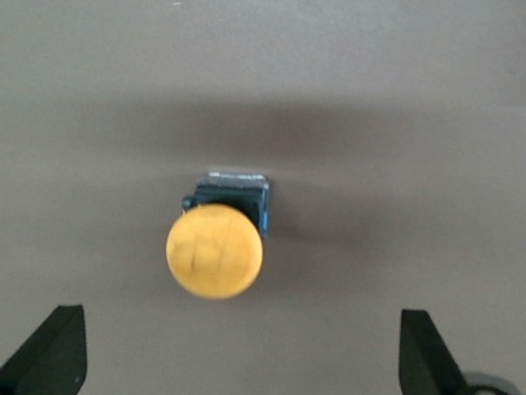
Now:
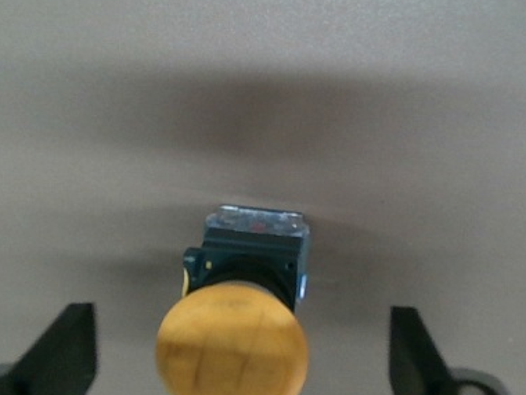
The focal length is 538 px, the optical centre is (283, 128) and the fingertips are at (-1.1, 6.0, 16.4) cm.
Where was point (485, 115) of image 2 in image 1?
[390, 99]
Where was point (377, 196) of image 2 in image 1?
[318, 160]
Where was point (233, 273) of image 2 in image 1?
[214, 203]
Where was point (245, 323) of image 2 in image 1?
[221, 225]
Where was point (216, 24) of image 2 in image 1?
[197, 44]
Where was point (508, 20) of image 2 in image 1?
[399, 30]
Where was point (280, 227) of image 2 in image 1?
[249, 183]
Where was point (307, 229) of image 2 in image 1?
[268, 183]
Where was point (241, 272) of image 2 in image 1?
[219, 203]
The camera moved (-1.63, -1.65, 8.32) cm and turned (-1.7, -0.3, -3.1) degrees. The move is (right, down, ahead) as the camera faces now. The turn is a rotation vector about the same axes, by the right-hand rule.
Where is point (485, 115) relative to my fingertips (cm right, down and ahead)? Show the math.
In image 1: (390, 99)
Lens distortion: small
Without the rotation = (390, 99) rotated by (1.7, 0.3, 3.1) degrees = (395, 89)
Shift in x = 395 - 485 = -90 px
Pixels from centre = 395 - 283 = 112 px
Depth = (focal length * move right - pixels from centre * move ahead) / shift = (538 * (-1.63) - 112 * 8.32) / (-90) = (-876.94 - 931.84) / (-90) = -1808.78 / (-90) = 20.1 cm
Right of the camera = (x - centre x) * depth / focal length = (485 - 283) * 20.1 / 538 = 7.5 cm
Down from the camera = (y - centre y) * depth / focal length = (115 - 128) * 20.1 / 538 = -0.5 cm
Offset = (right, down, depth) - fingertips = (7.5, -0.5, 20.1) - (-1.1, 6.0, 16.4) = (8.6, -6.5, 3.7) cm
If I closed now, would that point be between the fingertips? no
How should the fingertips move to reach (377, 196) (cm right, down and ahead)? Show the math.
In image 1: (318, 160)
Lens distortion: small
Without the rotation = (318, 160) rotated by (1.7, 0.3, 3.1) degrees = (319, 146)
Shift in x = 319 - 377 = -58 px
Pixels from centre = 319 - 283 = 36 px
Depth = (focal length * move right - pixels from centre * move ahead) / shift = (538 * (-1.63) - 36 * 8.32) / (-58) = (-876.94 - 299.52) / (-58) = -1176.46 / (-58) = 20.3 cm
Right of the camera = (x - centre x) * depth / focal length = (377 - 283) * 20.3 / 538 = 3.5 cm
Down from the camera = (y - centre y) * depth / focal length = (196 - 128) * 20.3 / 538 = 2.6 cm
Offset = (right, down, depth) - fingertips = (3.5, 2.6, 20.3) - (-1.1, 6.0, 16.4) = (4.6, -3.4, 3.9) cm
If I closed now, would that point be between the fingertips? no
